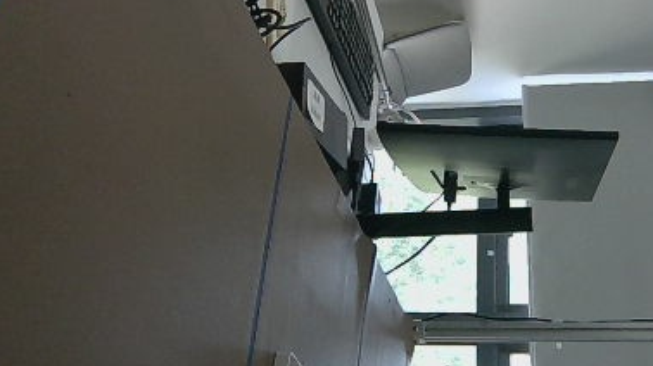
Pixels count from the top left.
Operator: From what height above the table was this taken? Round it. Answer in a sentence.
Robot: It's 25 cm up.
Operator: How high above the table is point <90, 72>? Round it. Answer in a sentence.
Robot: Its height is 0 cm.
